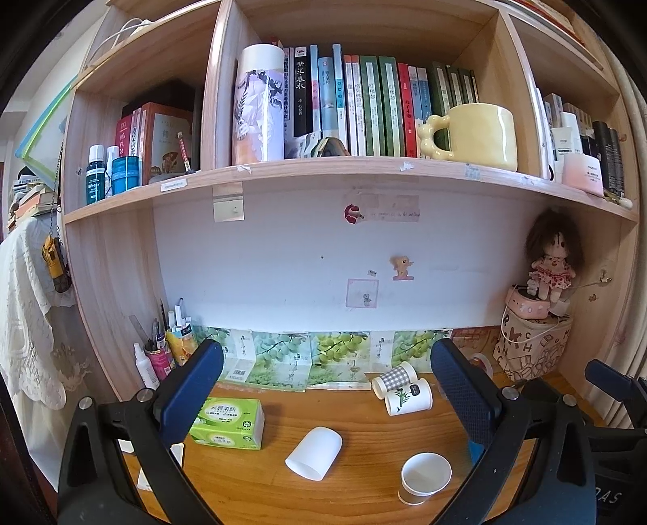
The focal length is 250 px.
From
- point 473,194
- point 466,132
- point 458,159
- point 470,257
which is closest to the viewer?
point 466,132

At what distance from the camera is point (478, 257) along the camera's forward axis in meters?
0.518

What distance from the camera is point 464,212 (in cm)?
49.5

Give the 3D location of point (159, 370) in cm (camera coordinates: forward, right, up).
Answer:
(49.6, -42.2, -25.7)

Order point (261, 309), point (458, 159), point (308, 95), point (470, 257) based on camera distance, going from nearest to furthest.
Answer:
point (458, 159) < point (308, 95) < point (470, 257) < point (261, 309)

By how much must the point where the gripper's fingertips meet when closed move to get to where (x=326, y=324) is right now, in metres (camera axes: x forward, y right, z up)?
(0.466, 0.005, -0.100)

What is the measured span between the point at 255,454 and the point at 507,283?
702mm

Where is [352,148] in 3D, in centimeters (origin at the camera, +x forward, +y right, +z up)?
(34.5, 4.2, 18.4)

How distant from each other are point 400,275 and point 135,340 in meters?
0.670

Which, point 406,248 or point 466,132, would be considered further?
point 406,248

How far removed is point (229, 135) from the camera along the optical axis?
0.831 feet

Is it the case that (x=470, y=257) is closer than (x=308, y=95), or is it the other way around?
(x=308, y=95)

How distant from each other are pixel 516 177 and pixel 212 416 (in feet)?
1.883

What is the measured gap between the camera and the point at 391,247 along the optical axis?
535mm

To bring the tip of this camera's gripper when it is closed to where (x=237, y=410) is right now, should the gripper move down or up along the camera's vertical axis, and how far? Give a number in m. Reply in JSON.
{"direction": "down", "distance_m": 0.223}

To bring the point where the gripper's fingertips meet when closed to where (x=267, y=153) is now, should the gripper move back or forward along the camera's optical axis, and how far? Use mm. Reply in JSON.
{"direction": "forward", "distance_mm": 122}

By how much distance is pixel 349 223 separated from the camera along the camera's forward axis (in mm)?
529

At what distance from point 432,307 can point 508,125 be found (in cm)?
45.3

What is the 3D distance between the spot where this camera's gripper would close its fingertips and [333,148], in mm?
217

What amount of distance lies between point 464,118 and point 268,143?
0.234 m

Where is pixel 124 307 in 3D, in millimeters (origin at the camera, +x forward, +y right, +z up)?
(447, -476, -91)

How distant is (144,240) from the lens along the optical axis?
526mm

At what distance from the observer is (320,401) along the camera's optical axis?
1.633ft

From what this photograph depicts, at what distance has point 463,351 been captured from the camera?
587 millimetres

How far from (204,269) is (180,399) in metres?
0.578

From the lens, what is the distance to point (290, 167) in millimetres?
222

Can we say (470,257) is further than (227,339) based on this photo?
No
